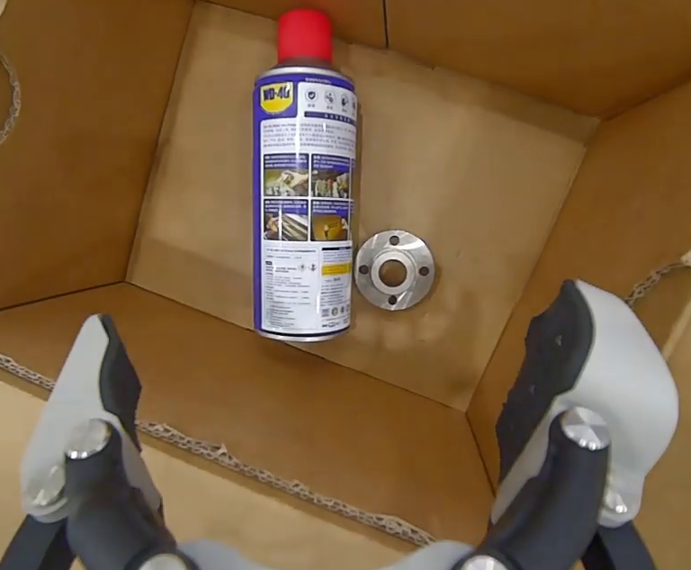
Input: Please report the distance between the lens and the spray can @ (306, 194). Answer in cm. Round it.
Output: 25 cm.
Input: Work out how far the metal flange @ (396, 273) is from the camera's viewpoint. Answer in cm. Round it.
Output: The camera is 31 cm from the metal flange @ (396, 273).
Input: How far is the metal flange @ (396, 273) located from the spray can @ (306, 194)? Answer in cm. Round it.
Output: Roughly 9 cm in a straight line.
